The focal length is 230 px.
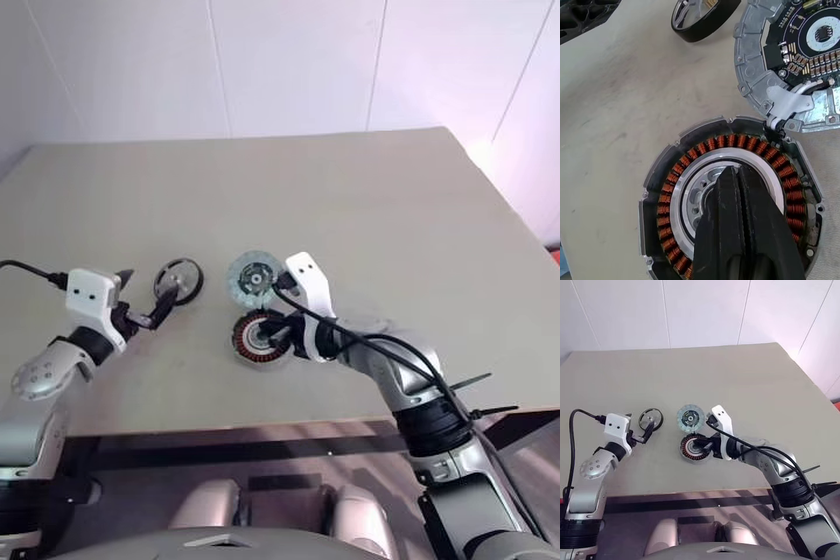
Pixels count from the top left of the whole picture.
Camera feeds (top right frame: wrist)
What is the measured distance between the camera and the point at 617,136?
21.0 centimetres

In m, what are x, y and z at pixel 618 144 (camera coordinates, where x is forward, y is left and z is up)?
(0.206, 0.071, -0.004)

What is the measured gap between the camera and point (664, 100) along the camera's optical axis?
203mm

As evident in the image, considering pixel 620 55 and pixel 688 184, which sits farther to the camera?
pixel 620 55

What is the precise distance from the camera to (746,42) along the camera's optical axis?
0.12m

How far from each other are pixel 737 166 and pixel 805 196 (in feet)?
0.11

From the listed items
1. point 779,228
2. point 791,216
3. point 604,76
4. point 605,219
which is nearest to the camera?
point 779,228

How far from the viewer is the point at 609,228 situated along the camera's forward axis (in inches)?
6.87

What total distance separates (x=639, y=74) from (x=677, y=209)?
0.16 m

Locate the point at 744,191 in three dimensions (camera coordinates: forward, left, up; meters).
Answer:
(0.079, -0.015, -0.017)

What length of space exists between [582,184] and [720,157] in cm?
14.5

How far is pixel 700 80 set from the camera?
19.4cm

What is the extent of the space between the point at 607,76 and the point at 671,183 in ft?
0.60

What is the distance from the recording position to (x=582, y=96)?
0.867 feet

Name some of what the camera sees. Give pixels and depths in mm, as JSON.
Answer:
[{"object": "housing", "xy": [671, 186], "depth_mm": 127}]

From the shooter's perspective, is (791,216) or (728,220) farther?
(791,216)

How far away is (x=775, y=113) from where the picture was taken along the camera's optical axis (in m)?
0.11

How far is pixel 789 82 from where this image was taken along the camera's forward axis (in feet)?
0.37
